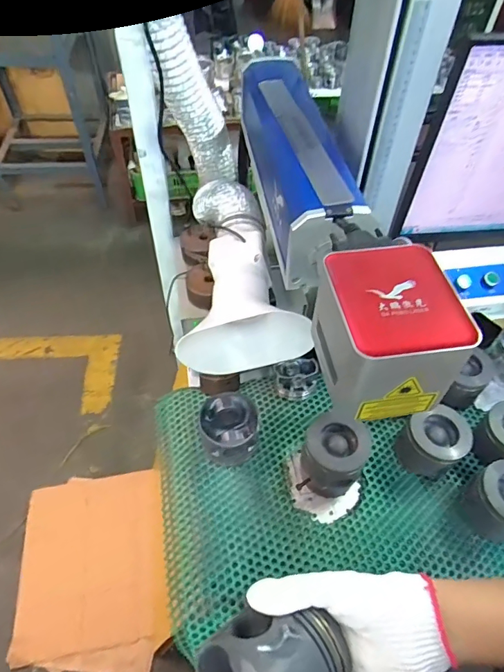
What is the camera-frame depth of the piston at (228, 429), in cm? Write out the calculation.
Opposite edges: (228, 392), (228, 466)
True size parallel to the image plane ~ 11.3 cm
Apparent size = 466 - 392 = 74 px
Focal length ~ 450 px
Depth = focal length * true size / apparent size = 450 * 11.3 / 74 = 68.7 cm
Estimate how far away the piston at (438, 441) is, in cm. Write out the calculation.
Opposite edges: (402, 467), (462, 416)
True size parallel to the image plane ~ 11.8 cm
Apparent size = sqrt((462 - 402)**2 + (467 - 416)**2) = 79 px
Depth = focal length * true size / apparent size = 450 * 11.8 / 79 = 67.2 cm
